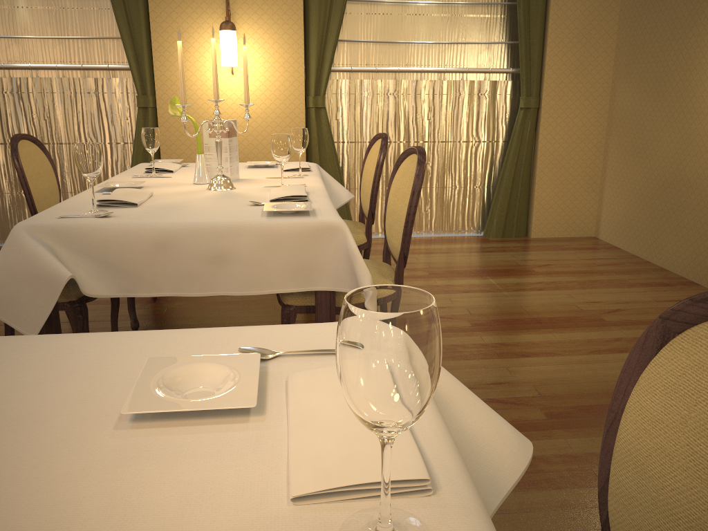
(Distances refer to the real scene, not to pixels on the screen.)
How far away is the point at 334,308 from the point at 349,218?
291 cm

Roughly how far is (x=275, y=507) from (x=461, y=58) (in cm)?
476

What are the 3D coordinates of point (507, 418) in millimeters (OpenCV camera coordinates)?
(561, 561, 2245)

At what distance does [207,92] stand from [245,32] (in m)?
0.51

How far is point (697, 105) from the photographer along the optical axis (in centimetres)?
383

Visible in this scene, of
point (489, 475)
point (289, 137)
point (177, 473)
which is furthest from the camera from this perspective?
point (289, 137)

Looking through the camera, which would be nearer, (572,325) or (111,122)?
(572,325)

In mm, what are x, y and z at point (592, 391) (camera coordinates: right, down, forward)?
(952, 505, 2452)

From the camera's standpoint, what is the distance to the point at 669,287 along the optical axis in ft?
12.4

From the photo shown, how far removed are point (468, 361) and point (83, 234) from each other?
5.45 feet

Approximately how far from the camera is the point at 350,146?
489 cm

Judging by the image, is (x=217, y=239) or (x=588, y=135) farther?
(x=588, y=135)

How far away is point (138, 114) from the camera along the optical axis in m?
4.52

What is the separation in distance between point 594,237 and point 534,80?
1.39 meters

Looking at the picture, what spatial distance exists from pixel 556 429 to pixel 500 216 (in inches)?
120

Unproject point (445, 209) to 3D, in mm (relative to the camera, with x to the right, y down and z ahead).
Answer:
(765, -471, 5121)

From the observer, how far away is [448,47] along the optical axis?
15.8 feet

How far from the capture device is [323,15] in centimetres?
447

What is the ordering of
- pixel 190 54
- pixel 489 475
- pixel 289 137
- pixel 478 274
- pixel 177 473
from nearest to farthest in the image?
pixel 177 473 < pixel 489 475 < pixel 289 137 < pixel 478 274 < pixel 190 54

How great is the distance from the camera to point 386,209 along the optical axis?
257 cm

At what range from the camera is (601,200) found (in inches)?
197

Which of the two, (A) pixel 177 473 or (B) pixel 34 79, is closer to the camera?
(A) pixel 177 473

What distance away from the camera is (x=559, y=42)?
4686 millimetres
